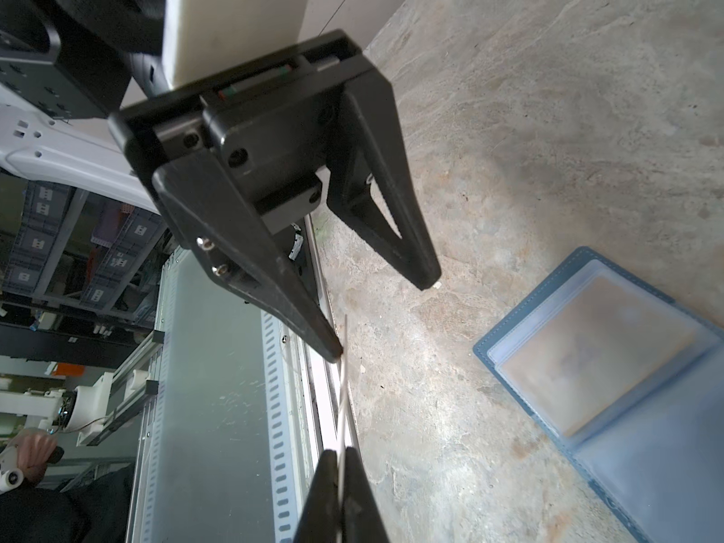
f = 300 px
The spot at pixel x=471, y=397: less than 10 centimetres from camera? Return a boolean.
False
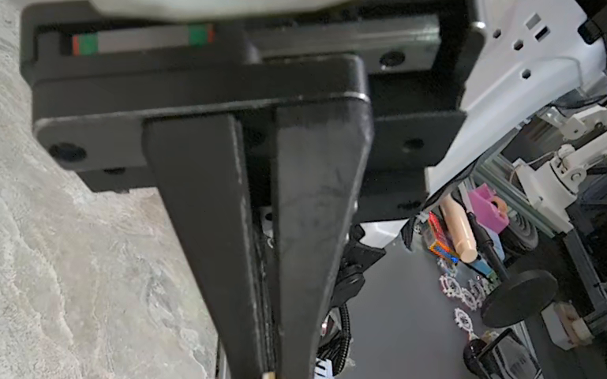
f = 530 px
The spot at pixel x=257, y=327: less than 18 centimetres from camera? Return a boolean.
True
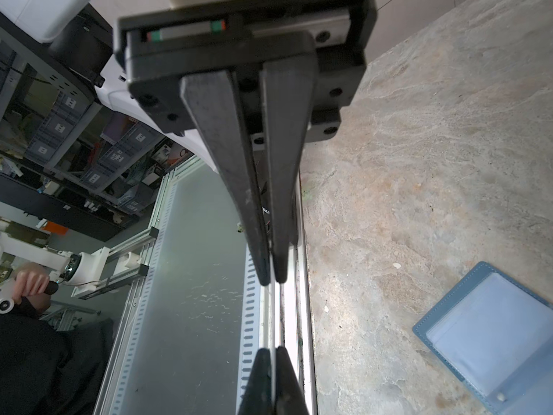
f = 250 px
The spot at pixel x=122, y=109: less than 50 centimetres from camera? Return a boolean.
True
